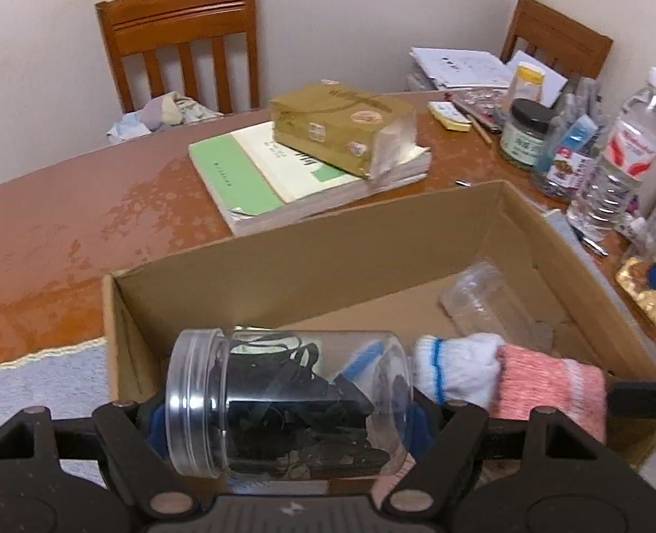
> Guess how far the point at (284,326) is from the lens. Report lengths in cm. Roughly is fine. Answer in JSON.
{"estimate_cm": 31}
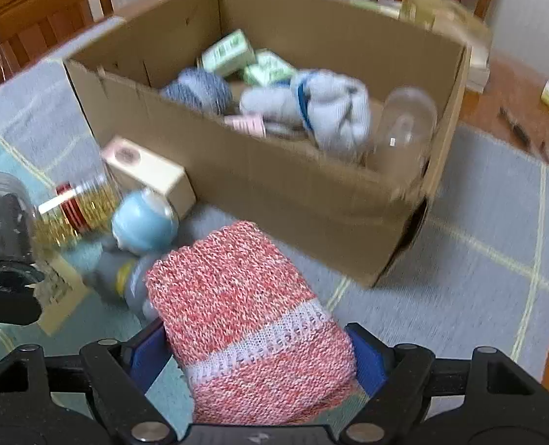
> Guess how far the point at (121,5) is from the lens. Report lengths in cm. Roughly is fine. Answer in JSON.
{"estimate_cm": 164}
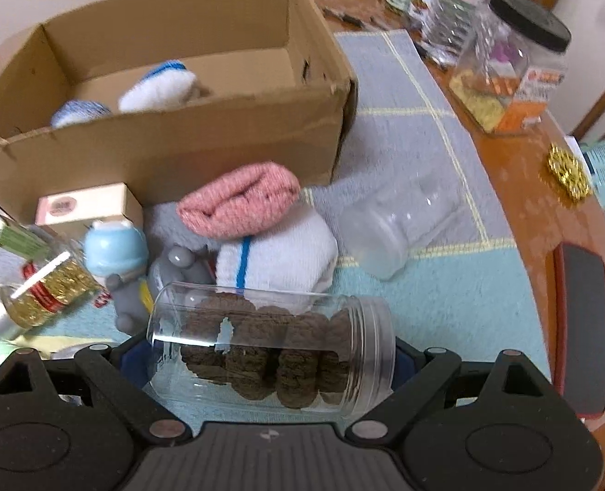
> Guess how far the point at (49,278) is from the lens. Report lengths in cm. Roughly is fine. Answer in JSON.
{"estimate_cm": 18}
